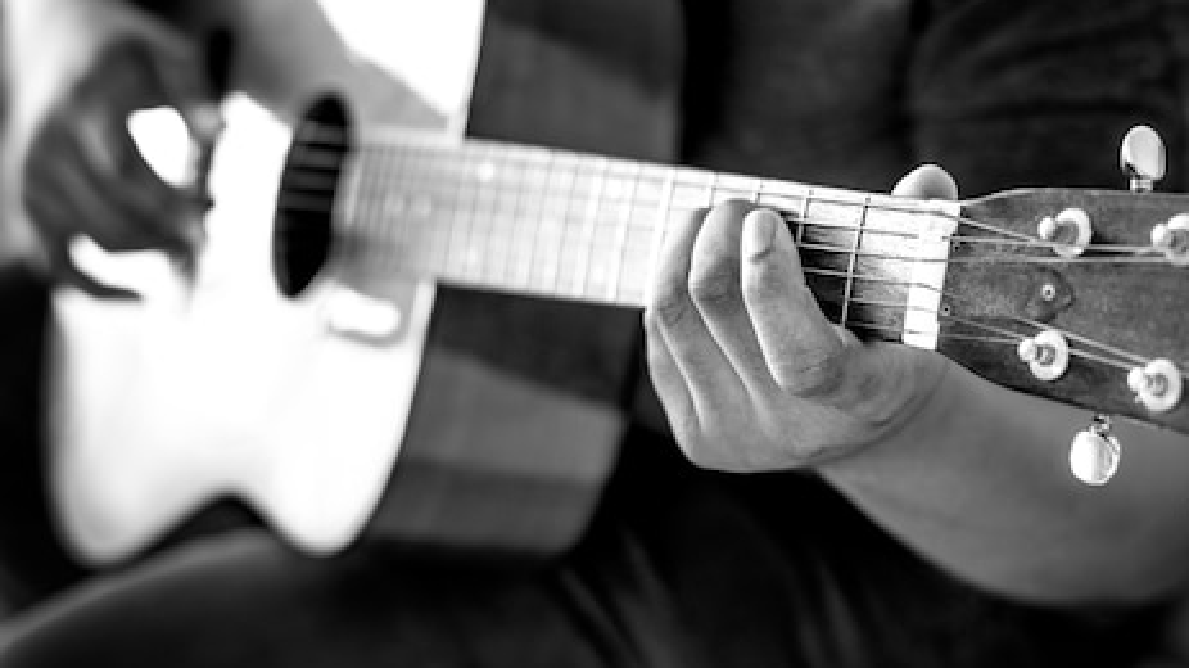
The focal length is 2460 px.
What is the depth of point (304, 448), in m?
1.375
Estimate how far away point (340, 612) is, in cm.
130.4
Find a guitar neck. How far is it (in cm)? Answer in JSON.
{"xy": [622, 224], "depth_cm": 109.3}
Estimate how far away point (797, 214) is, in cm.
97.7
